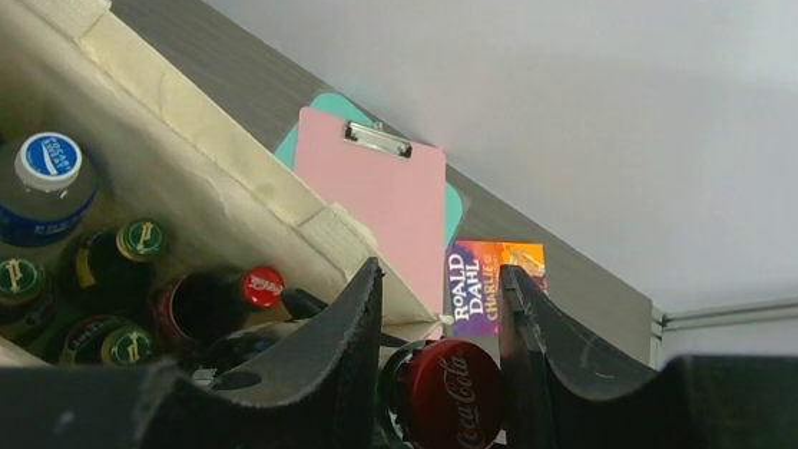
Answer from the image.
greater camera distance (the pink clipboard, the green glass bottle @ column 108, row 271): The pink clipboard.
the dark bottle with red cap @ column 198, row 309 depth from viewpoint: 0.393 m.
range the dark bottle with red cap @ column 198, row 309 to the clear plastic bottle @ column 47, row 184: 0.124 m.
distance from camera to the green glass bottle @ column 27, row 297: 0.322 m.
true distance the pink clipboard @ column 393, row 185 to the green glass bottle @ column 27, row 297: 0.448 m.
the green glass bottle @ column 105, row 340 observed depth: 0.342 m.
